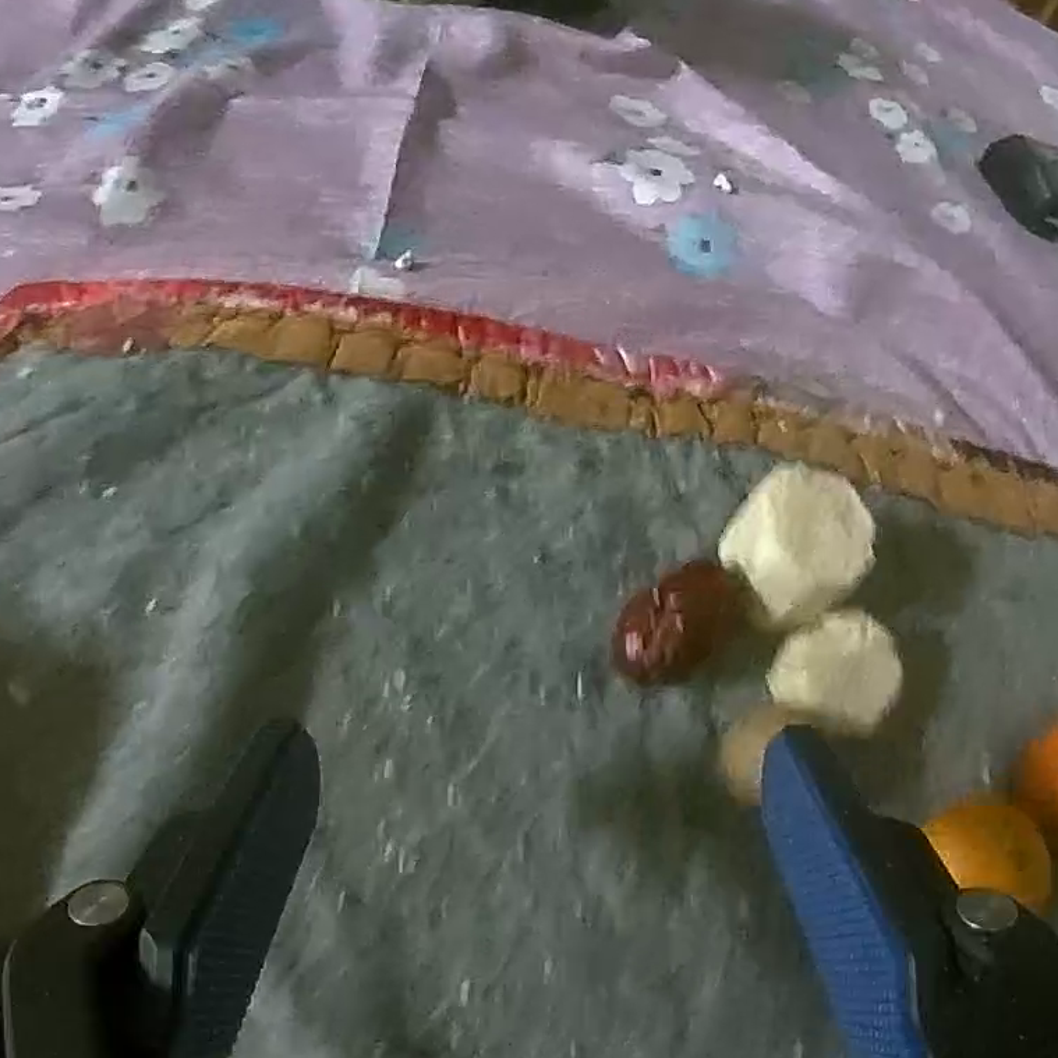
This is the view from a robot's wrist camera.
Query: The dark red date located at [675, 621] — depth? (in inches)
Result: ~6.4 inches
